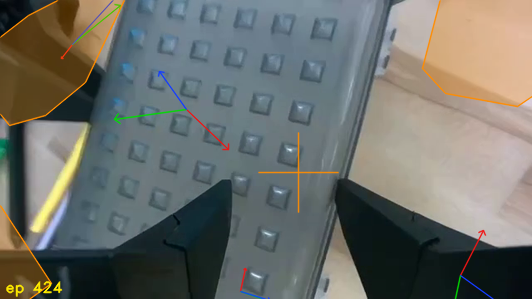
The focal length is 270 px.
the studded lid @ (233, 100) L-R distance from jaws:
left 0.024 m
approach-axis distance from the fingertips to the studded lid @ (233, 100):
0.027 m
